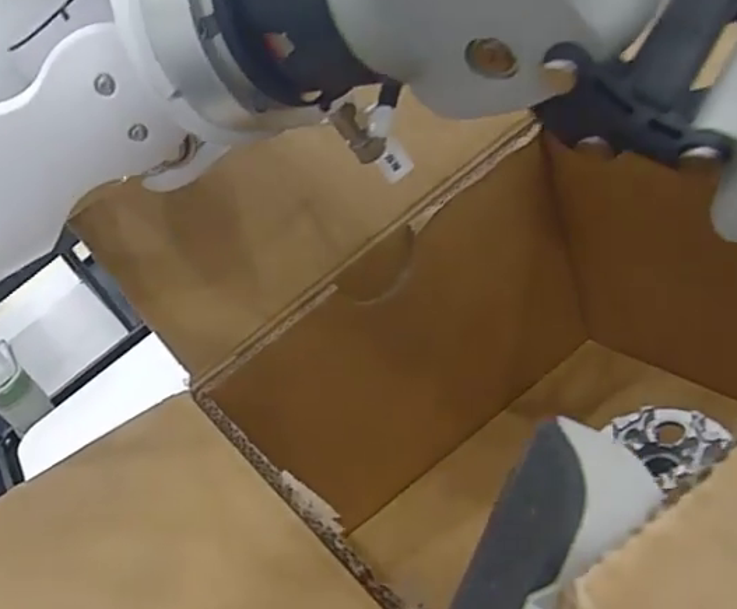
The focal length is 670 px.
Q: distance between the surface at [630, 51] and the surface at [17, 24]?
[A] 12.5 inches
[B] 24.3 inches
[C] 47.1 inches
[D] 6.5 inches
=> D
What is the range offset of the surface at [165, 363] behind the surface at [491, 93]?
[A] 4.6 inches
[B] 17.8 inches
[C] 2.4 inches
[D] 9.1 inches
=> B
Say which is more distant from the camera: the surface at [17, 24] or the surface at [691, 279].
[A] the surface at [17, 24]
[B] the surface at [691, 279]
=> B
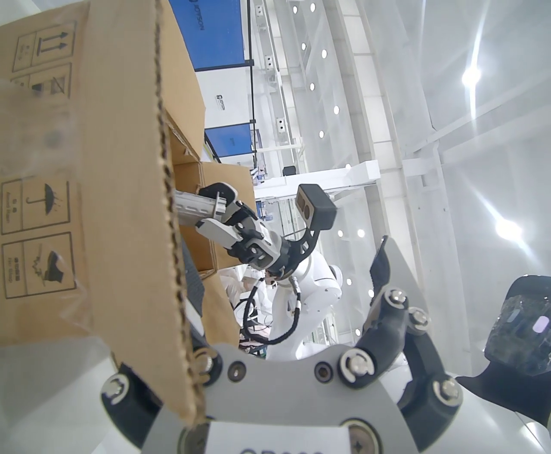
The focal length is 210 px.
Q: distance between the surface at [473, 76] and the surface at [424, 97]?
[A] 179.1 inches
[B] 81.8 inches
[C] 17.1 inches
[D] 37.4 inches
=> D
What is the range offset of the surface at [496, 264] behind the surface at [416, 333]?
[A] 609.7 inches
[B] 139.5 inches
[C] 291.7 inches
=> B
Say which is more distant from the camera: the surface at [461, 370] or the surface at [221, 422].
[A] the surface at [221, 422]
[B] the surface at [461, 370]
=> B
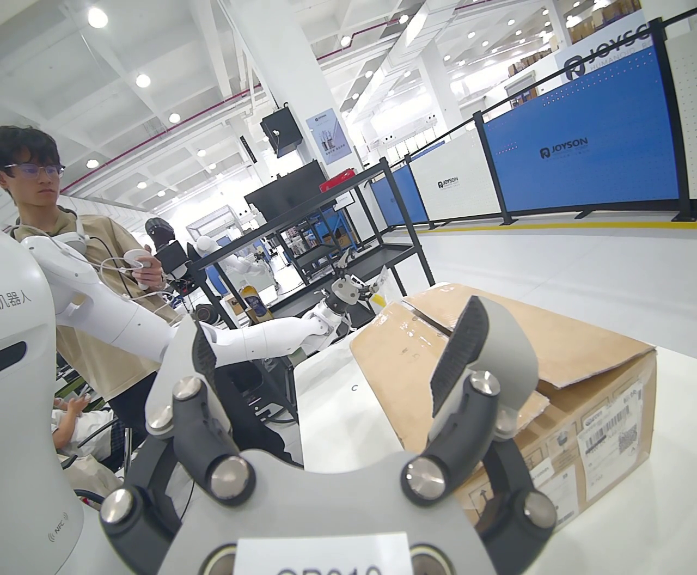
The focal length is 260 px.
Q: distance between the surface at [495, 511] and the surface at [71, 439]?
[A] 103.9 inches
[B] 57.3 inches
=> B
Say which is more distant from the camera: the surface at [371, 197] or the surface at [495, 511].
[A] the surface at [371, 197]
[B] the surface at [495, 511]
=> A
